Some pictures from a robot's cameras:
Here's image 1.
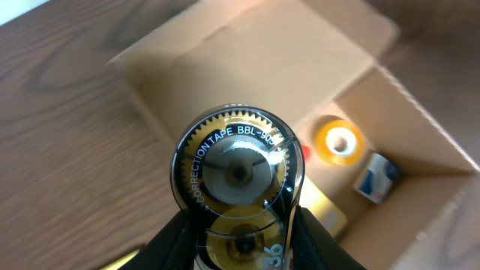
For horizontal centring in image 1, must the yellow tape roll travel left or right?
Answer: left
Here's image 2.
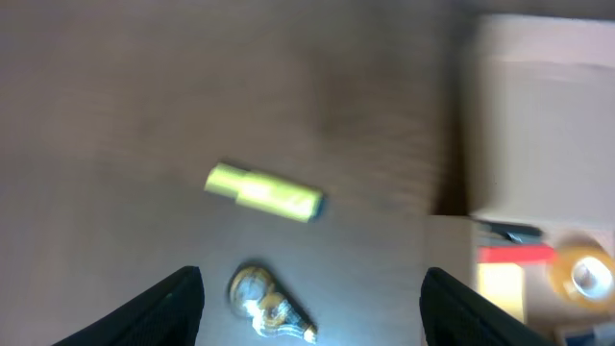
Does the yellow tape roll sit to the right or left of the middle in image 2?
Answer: right
